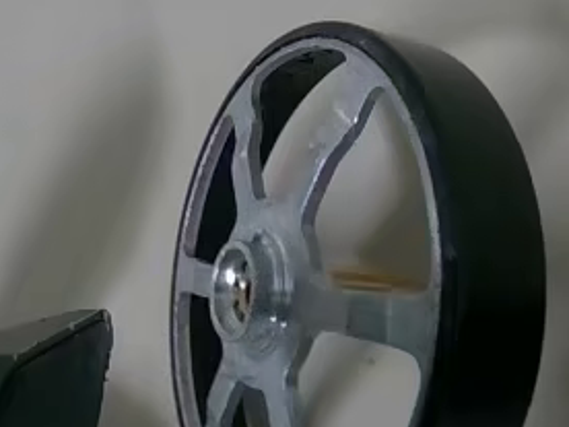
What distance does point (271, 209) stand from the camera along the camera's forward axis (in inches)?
5.08

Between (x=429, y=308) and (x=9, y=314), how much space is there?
0.174 m

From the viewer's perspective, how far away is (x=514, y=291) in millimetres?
90

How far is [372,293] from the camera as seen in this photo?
103 mm

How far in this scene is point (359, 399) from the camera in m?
0.149

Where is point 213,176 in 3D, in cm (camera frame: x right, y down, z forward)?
(-1.2, -0.6, 14.2)

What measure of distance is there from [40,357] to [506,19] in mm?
99

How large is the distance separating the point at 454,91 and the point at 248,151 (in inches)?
1.72

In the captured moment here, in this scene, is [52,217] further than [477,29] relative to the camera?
Yes

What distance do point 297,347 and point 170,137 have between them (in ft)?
0.324

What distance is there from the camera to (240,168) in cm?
13.6

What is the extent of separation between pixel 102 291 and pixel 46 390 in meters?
0.130

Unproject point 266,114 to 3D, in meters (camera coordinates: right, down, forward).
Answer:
(-0.003, -0.016, 0.134)

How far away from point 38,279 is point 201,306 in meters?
0.101

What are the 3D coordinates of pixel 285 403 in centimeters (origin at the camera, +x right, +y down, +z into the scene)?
(0.0, 2.9, 12.1)

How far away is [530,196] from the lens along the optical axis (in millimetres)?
97

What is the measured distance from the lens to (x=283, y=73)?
0.129 meters

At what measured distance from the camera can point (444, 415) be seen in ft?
0.283

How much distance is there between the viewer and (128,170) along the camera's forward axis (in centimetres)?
21.3
